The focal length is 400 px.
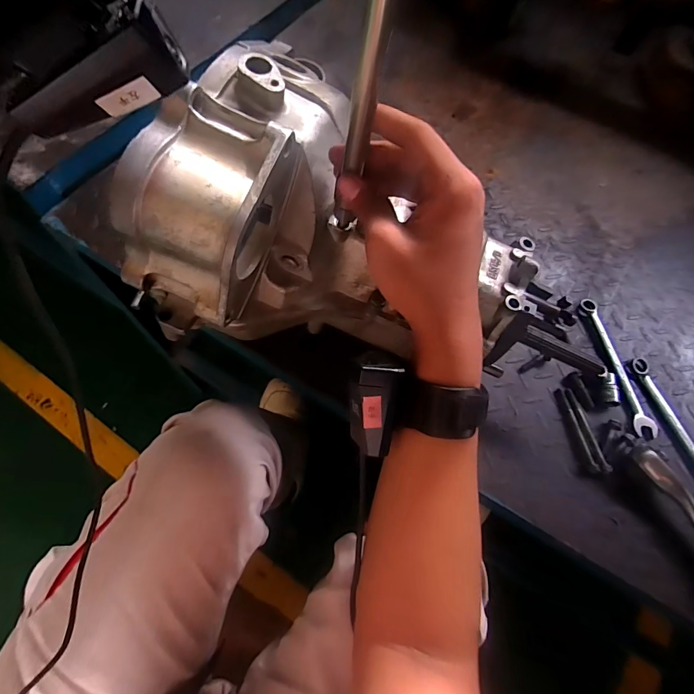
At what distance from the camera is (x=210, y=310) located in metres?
0.296

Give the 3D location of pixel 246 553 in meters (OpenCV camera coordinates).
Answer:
(-0.110, 0.225, 0.435)

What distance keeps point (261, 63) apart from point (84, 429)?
1134 mm

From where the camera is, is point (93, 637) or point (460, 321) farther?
point (93, 637)

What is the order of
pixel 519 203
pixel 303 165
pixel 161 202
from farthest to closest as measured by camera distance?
pixel 519 203 → pixel 303 165 → pixel 161 202

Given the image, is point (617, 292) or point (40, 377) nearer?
point (617, 292)

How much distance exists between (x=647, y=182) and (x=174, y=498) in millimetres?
809

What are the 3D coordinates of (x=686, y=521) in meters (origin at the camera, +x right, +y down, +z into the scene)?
(0.354, 0.182, 0.416)

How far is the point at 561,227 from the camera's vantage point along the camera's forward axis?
591 mm

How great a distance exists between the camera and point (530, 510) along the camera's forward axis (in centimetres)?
43.5

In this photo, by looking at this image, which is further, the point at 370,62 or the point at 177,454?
the point at 177,454

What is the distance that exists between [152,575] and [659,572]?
0.512m

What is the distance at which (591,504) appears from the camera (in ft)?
1.461

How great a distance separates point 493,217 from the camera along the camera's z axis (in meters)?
0.603

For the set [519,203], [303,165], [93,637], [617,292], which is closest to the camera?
[303,165]

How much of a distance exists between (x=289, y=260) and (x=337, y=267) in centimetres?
4.5

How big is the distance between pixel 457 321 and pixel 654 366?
422mm

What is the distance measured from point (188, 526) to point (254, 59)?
0.400m

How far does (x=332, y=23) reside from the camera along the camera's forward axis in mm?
731

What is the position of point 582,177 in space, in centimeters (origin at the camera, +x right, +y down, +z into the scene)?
(37.1, -26.8, 63.0)

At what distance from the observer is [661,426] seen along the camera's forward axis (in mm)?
478

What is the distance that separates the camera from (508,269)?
1.163ft

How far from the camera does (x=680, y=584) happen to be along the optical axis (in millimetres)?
408
